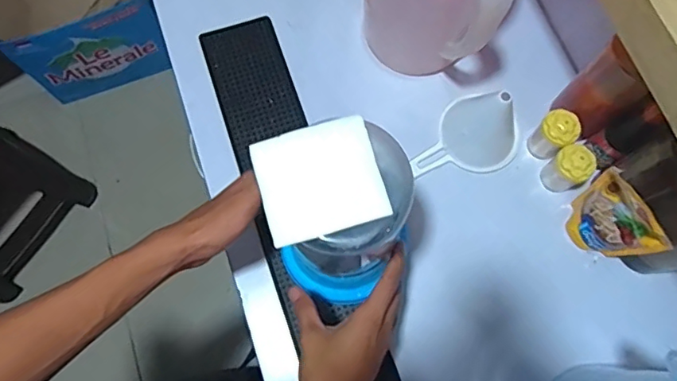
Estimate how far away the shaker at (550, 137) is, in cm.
64.9
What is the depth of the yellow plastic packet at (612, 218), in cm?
58.5
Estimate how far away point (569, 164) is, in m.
0.613
